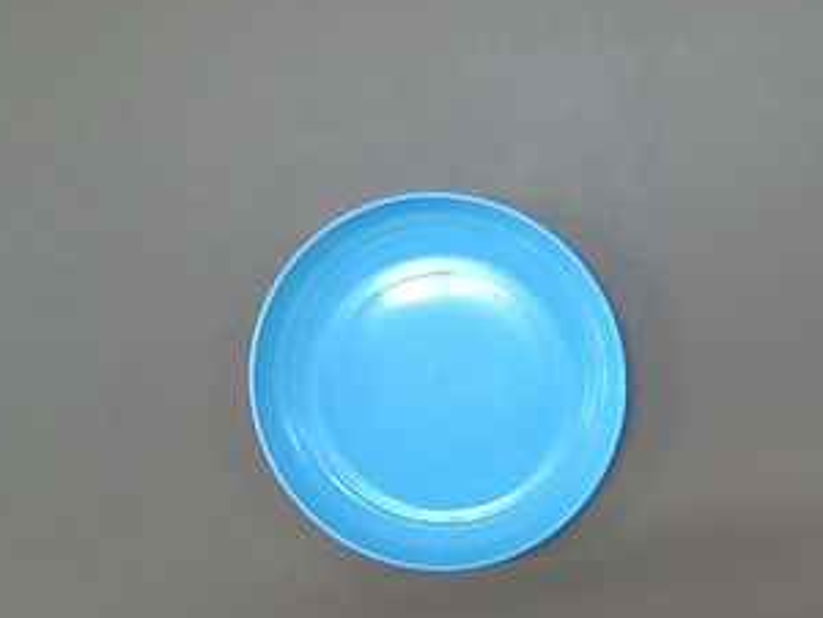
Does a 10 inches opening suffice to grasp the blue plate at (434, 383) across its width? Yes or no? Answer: Yes
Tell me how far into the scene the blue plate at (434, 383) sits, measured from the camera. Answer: 572 millimetres
